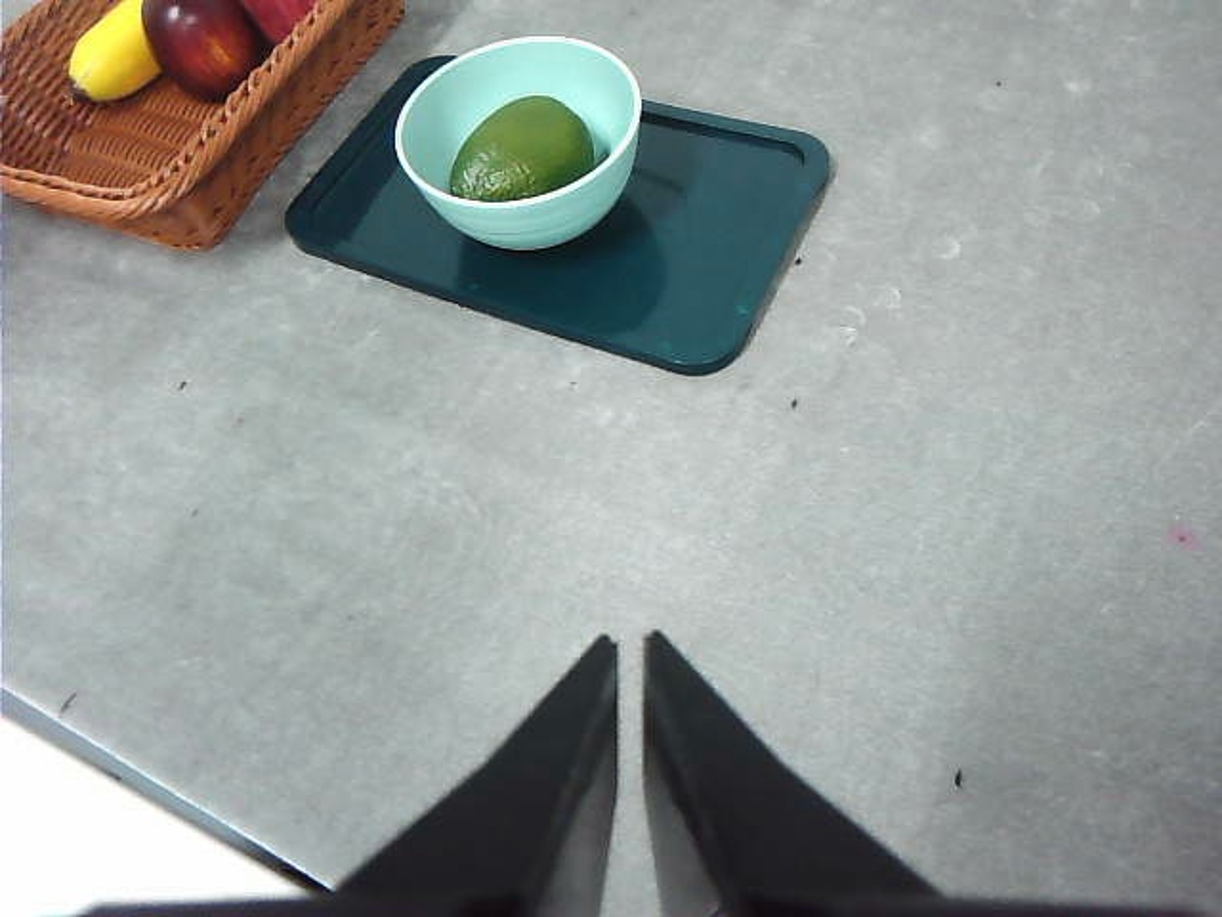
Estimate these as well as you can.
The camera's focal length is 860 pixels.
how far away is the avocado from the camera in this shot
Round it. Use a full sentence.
In camera coordinates, the avocado has a depth of 41 cm.
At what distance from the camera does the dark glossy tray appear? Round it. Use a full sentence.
Measured from the camera, the dark glossy tray is 43 cm away.
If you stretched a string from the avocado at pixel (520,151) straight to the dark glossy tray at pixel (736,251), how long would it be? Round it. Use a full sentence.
distance from the avocado to the dark glossy tray is roughly 12 cm
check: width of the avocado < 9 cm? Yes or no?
yes
